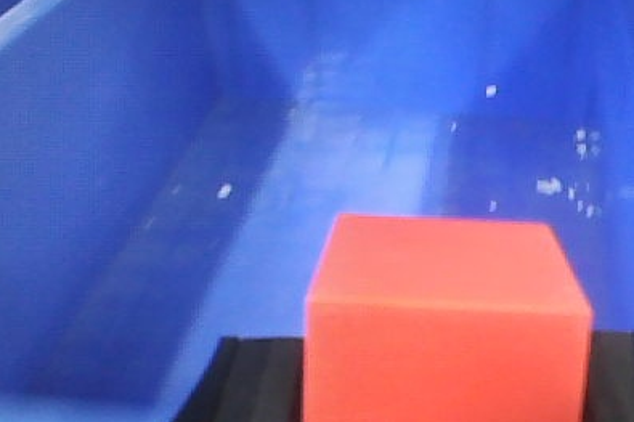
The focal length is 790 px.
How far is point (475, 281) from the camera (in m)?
0.099
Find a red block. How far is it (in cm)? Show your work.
Pixel: (447, 377)
Opposite edges: (304, 376), (586, 388)
Span in the image = √((586 - 304)² + (388 - 376)²) = 282 px
Actual span ≈ 3.5 cm
Distance from the camera = focal length × actual span / span in the image = 790 × 3.5 / 282 = 9.8 cm
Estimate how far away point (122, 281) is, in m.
0.490
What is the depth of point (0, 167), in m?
0.387
